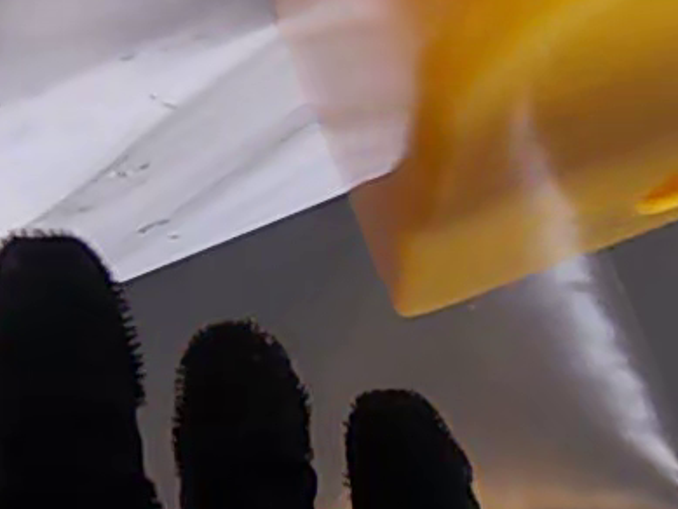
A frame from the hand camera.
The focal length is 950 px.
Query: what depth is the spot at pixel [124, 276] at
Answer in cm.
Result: 41.2cm
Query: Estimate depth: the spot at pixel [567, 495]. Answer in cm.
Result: 38.9cm
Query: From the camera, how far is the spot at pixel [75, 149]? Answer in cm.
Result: 25.5cm
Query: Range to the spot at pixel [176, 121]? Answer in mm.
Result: 264mm
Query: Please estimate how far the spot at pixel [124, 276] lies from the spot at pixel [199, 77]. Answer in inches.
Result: 7.4in
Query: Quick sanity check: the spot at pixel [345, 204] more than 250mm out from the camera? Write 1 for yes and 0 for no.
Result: 1
